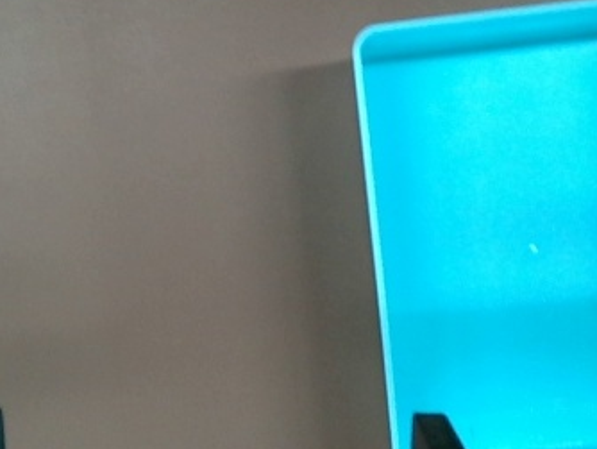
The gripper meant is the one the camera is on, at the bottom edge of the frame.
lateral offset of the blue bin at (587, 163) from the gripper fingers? It comes to 24.2 centimetres right.
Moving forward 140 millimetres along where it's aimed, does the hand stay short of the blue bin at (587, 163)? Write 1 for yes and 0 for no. 1
